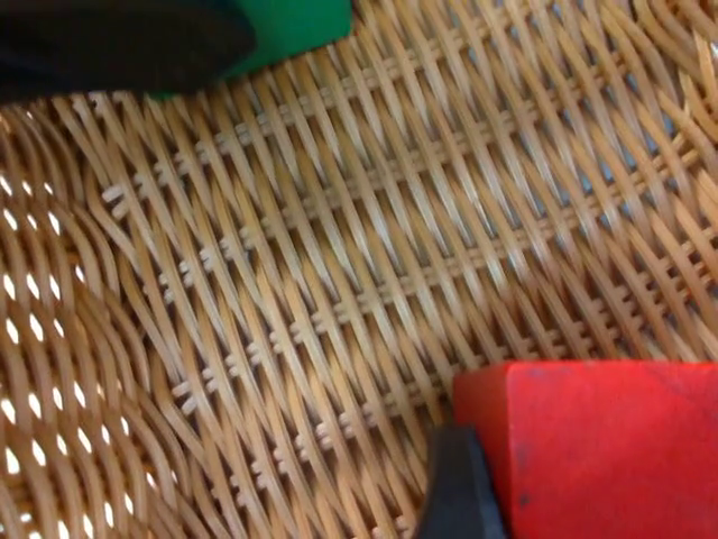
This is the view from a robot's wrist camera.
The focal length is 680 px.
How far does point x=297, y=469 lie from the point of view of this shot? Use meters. 0.148 m
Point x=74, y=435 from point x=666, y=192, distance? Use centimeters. 13.4 cm
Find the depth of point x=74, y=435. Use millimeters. 136 mm
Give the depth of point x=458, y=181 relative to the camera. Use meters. 0.156 m
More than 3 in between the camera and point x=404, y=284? yes
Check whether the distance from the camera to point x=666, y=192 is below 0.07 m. no
